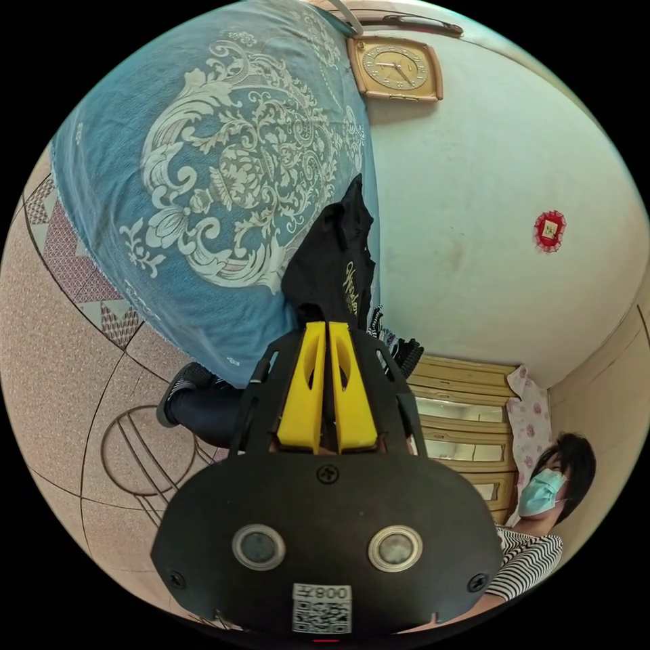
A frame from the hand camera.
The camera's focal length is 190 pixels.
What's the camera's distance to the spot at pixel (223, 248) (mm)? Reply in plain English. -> The distance from the camera to the spot at pixel (223, 248) is 143 mm.
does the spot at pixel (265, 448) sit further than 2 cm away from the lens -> yes
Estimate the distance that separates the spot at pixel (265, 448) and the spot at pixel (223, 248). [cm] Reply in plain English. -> Going straight from the spot at pixel (265, 448) to the spot at pixel (223, 248) covers 15.8 cm.
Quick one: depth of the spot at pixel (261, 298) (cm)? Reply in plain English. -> From the lens, the spot at pixel (261, 298) is about 20.1 cm away.
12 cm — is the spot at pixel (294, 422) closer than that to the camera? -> yes
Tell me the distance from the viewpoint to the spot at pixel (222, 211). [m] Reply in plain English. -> The z-distance from the camera to the spot at pixel (222, 211) is 0.130 m.
